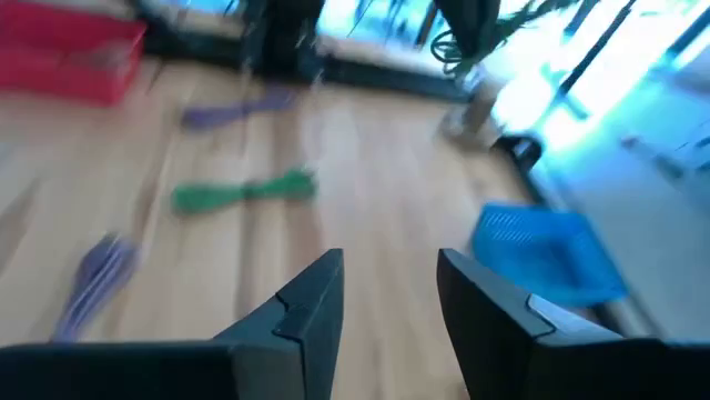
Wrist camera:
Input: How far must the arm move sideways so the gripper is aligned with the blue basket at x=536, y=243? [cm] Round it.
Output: Roughly 22 centimeters to the right.
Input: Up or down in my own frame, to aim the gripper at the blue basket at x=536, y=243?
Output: Move the gripper down.
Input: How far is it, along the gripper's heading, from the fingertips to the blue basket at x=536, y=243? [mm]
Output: Close to 329 millimeters.
